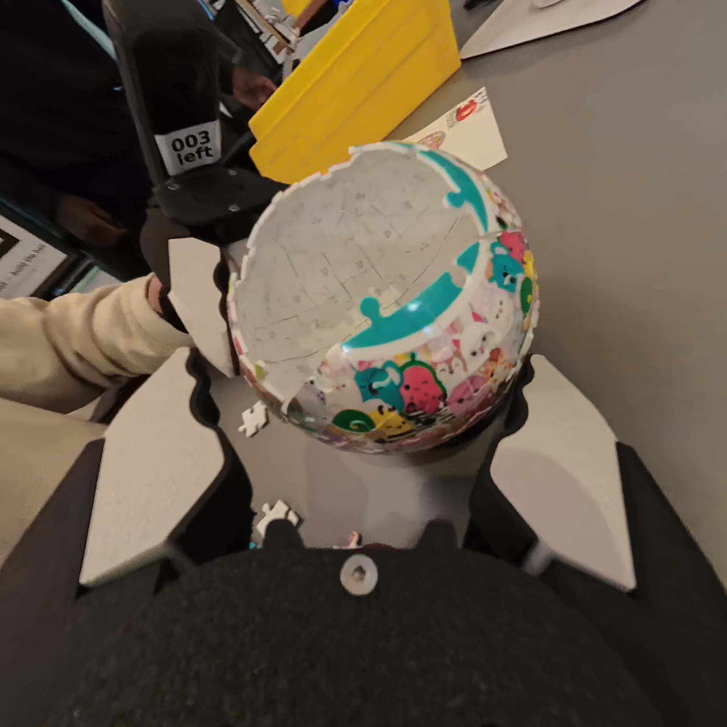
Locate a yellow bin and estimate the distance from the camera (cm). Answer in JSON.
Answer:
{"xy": [354, 86], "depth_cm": 36.2}

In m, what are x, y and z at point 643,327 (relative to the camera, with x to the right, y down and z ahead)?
(0.129, -0.017, 0.141)

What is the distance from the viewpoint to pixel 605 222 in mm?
176

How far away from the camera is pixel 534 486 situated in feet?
0.220

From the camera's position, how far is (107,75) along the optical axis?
2.095ft

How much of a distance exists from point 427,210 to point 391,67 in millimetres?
405

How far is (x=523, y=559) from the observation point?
6.2 centimetres

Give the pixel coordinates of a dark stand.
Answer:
(472, 432)

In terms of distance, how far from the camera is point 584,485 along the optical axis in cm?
6.7

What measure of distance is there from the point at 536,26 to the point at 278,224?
16.33 inches

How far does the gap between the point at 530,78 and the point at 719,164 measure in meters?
0.214

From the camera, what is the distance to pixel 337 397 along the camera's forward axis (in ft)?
0.282

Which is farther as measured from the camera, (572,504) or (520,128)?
(520,128)

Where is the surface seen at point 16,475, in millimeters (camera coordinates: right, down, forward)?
(-329, 106, 289)

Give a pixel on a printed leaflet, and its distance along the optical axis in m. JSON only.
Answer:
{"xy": [468, 133], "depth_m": 0.303}

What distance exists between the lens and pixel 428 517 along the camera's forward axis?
15.6 centimetres

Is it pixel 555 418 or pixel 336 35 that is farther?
pixel 336 35

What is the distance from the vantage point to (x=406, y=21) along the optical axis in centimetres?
33.5

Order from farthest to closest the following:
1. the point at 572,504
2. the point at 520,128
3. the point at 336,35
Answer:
the point at 336,35 > the point at 520,128 > the point at 572,504

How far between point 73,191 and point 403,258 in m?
0.973
